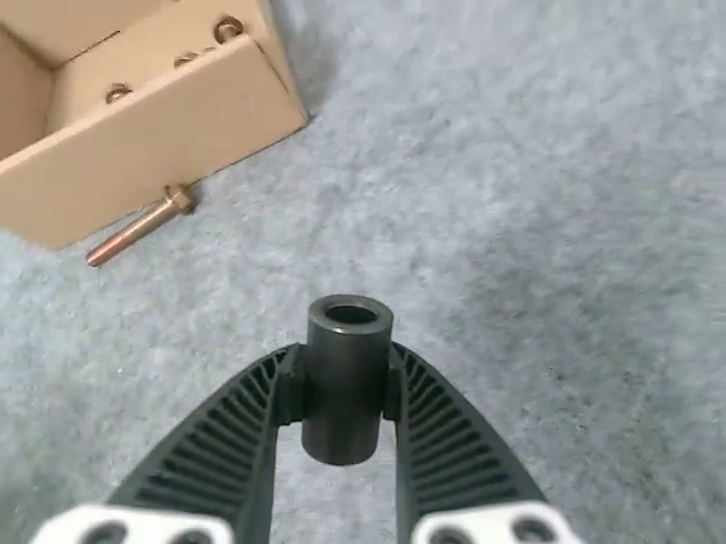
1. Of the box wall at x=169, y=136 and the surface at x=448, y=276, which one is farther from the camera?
The box wall at x=169, y=136 is deeper.
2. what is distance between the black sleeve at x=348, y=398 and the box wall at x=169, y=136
Somewhere around 21.7 cm.
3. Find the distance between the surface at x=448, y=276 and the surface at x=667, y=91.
~13.8 cm
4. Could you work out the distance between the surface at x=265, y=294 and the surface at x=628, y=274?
Around 17.1 cm, point to point.
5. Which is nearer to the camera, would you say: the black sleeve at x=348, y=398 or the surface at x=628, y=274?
The black sleeve at x=348, y=398 sits closer.
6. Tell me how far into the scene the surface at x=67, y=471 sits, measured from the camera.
That's 26.2 cm.
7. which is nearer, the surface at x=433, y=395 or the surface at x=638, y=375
It looks like the surface at x=433, y=395 is nearer.
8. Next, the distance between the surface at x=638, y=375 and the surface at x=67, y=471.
My estimate is 27.0 cm.
